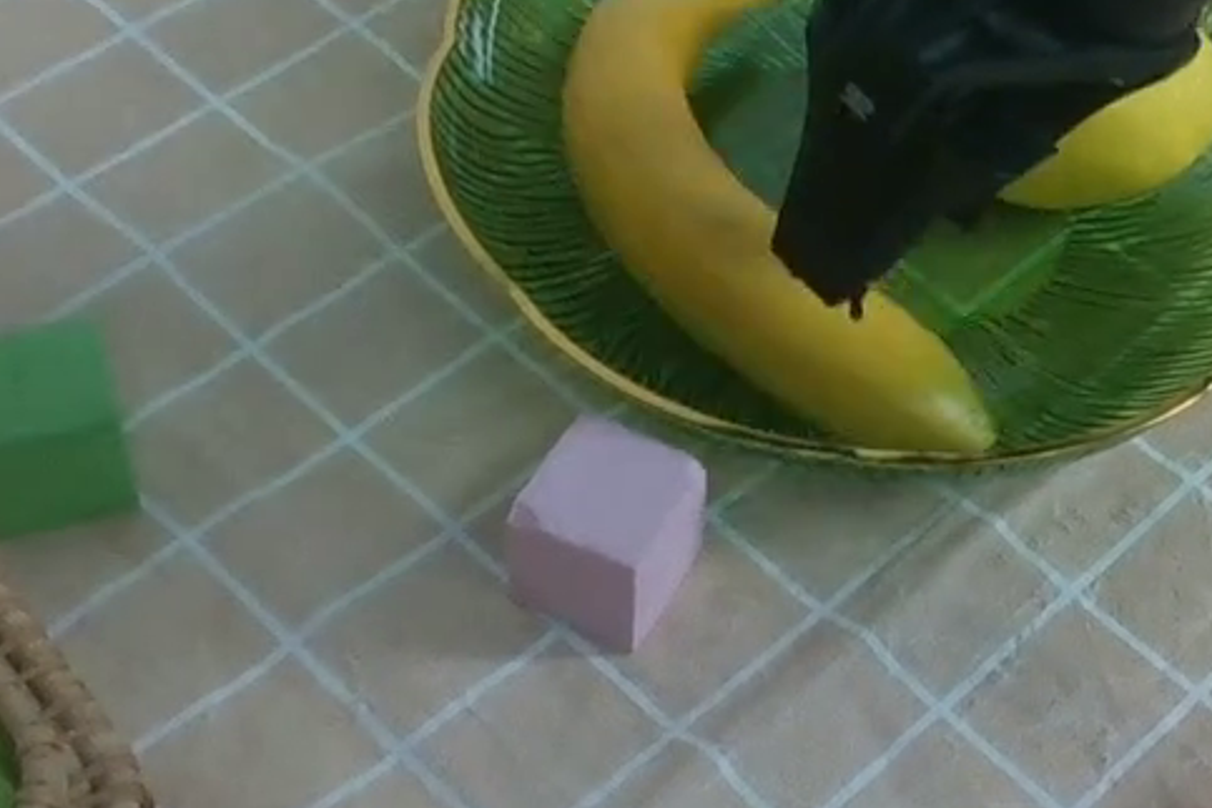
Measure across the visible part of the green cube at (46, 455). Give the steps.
True span ≈ 4.7 cm
Opposite edges: (21, 331), (61, 525)
Span in the image = √((61 - 21)² + (525 - 331)²) = 198 px
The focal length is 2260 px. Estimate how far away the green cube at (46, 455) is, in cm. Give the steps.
Distance from the camera = focal length × true span / span in the image = 2260 × 4.7 / 198 = 53.6 cm
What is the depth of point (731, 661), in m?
0.53
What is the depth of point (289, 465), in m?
0.56
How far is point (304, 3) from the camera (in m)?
0.67
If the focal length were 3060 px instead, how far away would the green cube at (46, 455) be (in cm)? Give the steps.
Distance from the camera = focal length × true span / span in the image = 3060 × 4.7 / 198 = 72.6 cm
